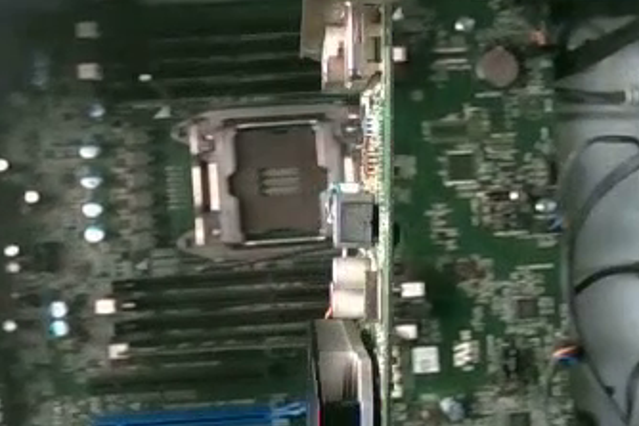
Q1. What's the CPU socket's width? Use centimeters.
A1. 7.4 centimeters

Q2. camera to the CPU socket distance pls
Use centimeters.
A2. 37.7 centimeters

